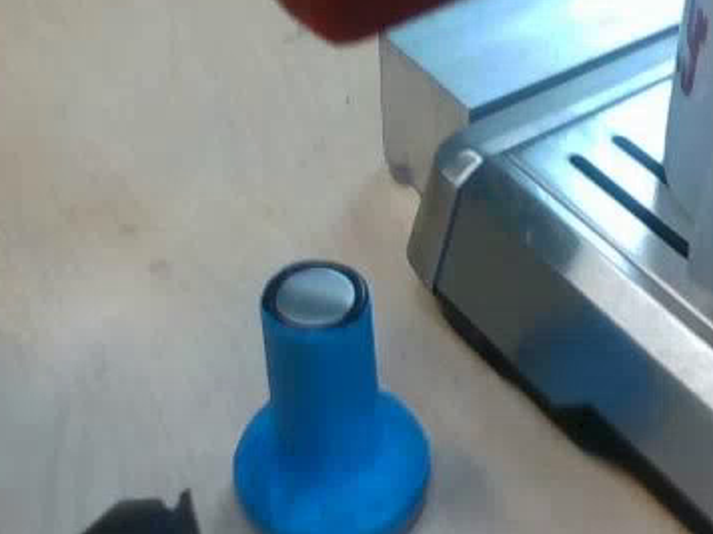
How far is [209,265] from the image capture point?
39.0cm

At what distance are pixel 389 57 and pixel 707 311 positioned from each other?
147mm

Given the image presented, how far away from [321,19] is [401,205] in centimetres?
25.5

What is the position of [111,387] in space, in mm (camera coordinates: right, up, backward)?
(-69, -34, -356)

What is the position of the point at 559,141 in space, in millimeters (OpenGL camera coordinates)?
(56, 35, -336)

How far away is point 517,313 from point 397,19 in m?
0.18

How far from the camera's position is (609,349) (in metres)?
0.29

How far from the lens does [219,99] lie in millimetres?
453

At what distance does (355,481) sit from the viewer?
30.3 centimetres

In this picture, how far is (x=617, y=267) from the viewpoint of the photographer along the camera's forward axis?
299mm

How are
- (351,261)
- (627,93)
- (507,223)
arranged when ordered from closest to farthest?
(507,223) → (627,93) → (351,261)

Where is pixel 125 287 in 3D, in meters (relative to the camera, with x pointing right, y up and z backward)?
(-0.070, -0.006, -0.385)

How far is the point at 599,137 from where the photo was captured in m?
0.34

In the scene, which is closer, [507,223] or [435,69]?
[507,223]

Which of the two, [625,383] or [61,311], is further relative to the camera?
[61,311]

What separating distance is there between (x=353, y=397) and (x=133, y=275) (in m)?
0.12

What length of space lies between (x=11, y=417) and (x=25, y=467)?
1.9 centimetres

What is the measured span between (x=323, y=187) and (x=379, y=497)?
0.459 feet

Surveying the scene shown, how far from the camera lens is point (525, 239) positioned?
0.31 metres

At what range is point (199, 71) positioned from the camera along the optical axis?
467mm

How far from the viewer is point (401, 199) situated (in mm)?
408

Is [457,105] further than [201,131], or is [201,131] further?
[201,131]

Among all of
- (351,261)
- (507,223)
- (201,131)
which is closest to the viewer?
(507,223)
